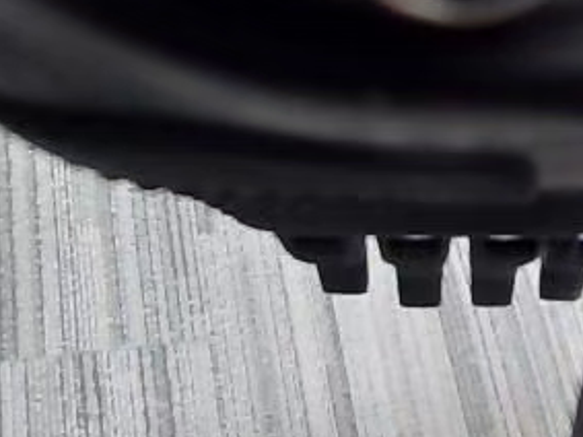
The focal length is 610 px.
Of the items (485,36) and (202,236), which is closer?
(485,36)

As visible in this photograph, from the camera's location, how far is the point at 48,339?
46.1 cm

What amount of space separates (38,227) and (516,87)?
48.5 cm

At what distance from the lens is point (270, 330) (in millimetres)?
487

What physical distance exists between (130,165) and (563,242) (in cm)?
5.8

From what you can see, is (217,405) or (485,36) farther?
(217,405)

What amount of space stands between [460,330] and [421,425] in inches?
3.74

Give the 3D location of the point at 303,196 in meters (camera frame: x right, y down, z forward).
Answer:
(0.001, -0.002, 0.071)

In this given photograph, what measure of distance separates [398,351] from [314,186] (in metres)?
0.454

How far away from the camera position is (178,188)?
0.251ft

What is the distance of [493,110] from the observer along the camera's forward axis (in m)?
0.051

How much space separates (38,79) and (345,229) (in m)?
0.036

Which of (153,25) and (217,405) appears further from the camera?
(217,405)

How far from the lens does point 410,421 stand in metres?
0.473

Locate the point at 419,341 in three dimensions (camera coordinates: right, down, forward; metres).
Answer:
(0.104, 0.103, 0.507)

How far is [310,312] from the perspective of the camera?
0.500 meters

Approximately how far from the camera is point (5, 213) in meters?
0.497

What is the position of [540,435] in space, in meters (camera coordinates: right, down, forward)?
(0.214, 0.190, 0.489)

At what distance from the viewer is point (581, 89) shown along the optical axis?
4.7 centimetres

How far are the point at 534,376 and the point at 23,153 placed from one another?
44.0 centimetres

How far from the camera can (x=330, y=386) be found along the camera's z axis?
1.557ft
